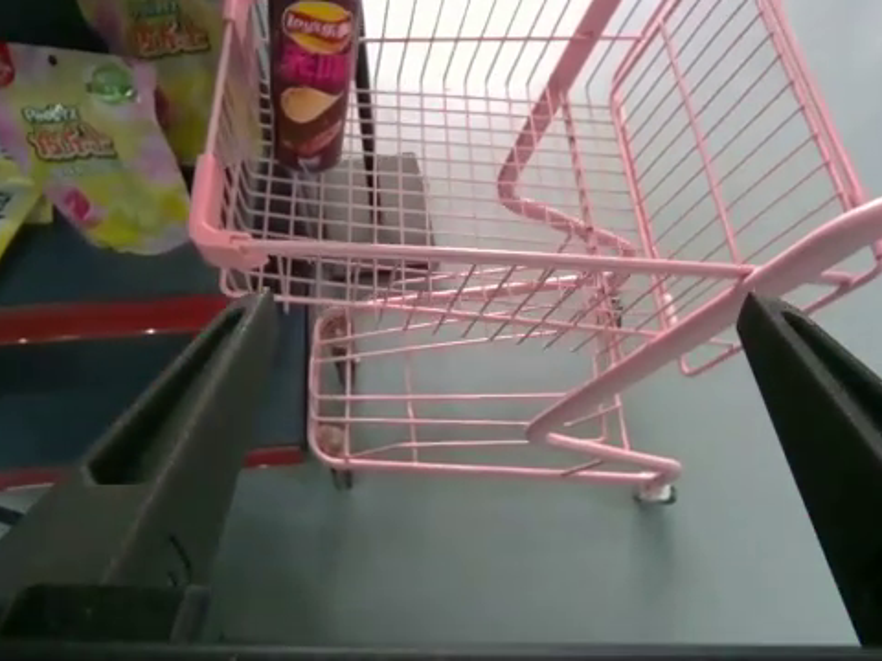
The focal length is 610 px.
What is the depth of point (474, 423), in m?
1.116
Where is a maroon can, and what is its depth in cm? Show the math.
Position in the image: (304, 72)
Opposite edges: (271, 86), (350, 86)
Span in pixels = 350 - 271 = 79 px
True span ≈ 6.4 cm
Distance from the camera = focal length * true span / span in pixels = 610 * 6.4 / 79 = 49.4 cm
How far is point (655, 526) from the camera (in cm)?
109.4
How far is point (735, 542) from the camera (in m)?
1.091
